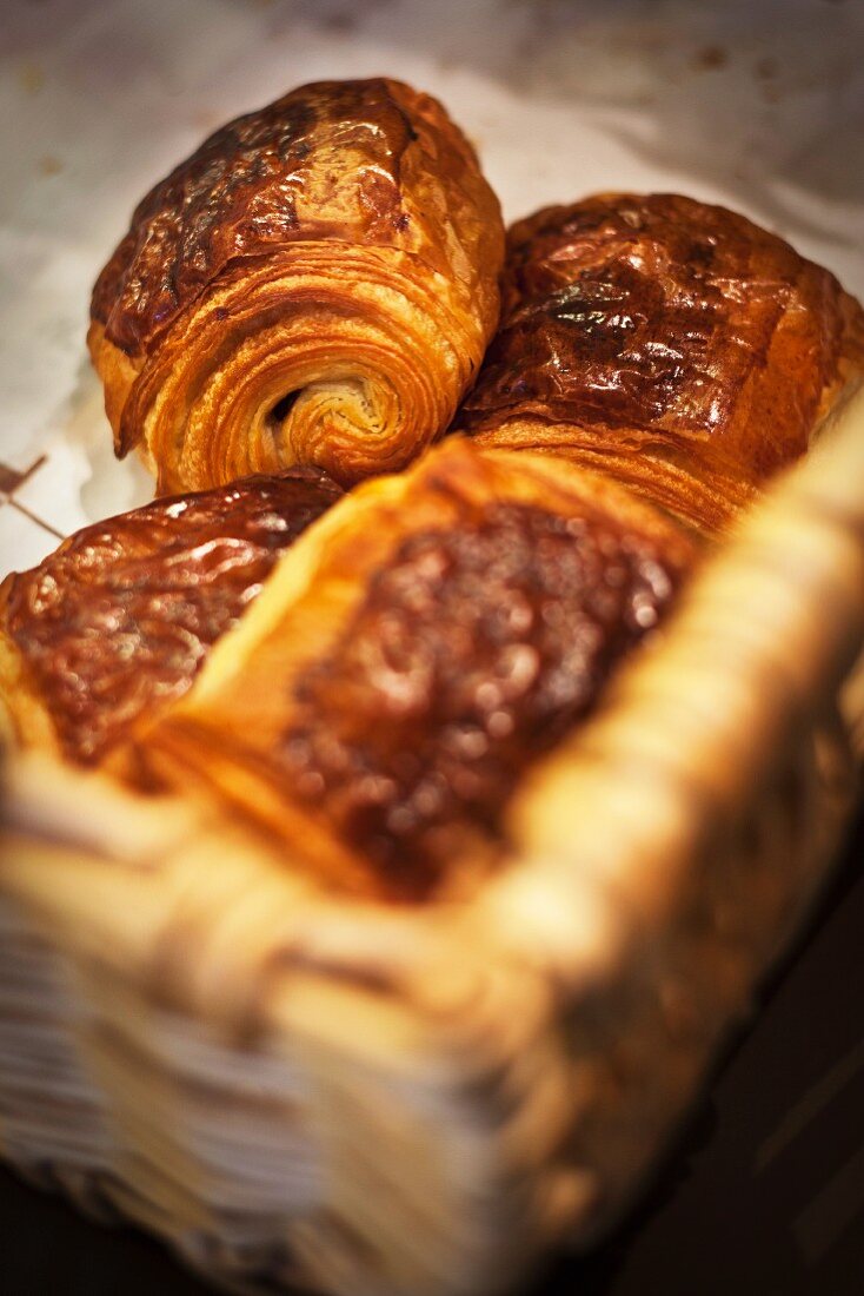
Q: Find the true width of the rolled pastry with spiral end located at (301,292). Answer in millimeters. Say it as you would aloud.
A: Seventy-nine millimetres.
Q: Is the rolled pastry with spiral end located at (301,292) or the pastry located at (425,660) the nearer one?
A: The pastry.
